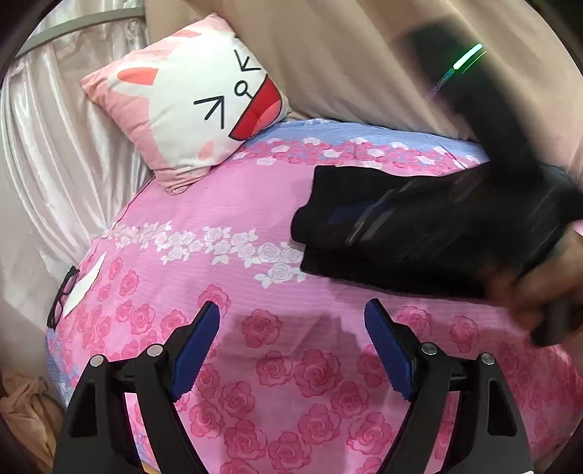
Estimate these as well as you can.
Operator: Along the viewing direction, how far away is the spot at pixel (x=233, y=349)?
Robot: About 6.9 in
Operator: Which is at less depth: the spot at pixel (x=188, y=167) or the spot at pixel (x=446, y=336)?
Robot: The spot at pixel (x=446, y=336)
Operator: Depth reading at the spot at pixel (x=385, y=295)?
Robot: About 7.6 in
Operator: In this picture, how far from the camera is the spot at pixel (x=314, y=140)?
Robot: About 17.4 in
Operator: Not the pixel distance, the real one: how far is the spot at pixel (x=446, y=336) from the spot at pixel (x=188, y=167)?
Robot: About 17.7 in
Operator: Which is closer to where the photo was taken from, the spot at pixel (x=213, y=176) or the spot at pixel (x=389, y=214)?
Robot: The spot at pixel (x=389, y=214)
